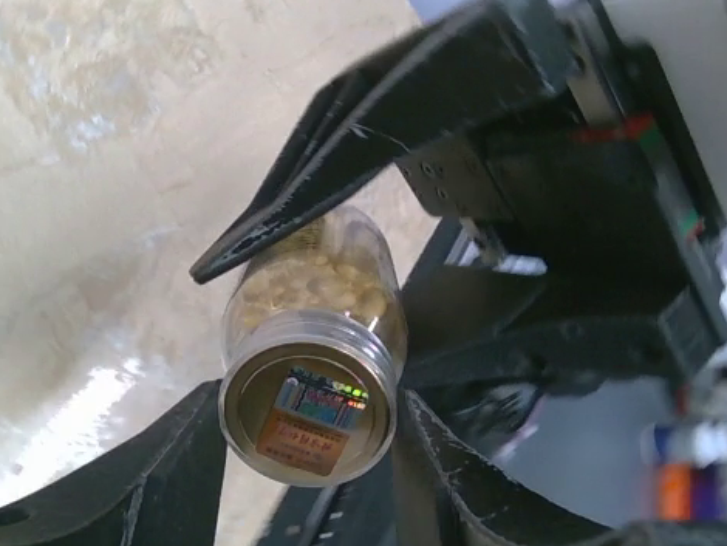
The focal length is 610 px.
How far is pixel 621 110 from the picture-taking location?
13.4 cm

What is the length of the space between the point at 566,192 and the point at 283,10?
364mm

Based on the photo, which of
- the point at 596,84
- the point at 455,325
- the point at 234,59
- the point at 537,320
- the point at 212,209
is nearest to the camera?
the point at 596,84

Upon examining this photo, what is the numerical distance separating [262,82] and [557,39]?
0.331m

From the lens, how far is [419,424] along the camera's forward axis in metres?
0.112

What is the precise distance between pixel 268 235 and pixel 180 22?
0.888 ft

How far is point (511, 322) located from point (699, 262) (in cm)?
4.9

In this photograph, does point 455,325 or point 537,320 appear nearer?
point 537,320

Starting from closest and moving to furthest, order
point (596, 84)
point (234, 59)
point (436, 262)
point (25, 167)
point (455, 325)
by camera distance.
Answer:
point (596, 84)
point (455, 325)
point (25, 167)
point (234, 59)
point (436, 262)

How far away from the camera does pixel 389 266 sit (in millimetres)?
191

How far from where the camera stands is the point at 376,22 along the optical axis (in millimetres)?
540

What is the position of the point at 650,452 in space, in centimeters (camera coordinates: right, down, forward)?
(36.7, 23.0, 77.2)

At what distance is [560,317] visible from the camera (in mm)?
158

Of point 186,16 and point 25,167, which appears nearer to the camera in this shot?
point 25,167

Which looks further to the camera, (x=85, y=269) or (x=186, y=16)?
(x=186, y=16)

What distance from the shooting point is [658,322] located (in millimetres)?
139

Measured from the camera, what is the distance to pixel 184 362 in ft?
1.085

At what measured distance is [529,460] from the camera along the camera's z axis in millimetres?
563

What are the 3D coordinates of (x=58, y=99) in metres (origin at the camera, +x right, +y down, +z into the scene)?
(-0.159, -0.090, 0.308)

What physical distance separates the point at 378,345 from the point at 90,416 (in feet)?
0.679

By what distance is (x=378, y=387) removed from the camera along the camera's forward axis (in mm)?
129

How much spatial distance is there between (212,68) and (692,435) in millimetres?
667

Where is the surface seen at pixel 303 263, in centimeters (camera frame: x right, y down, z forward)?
(-1.6, -0.2, 16.0)
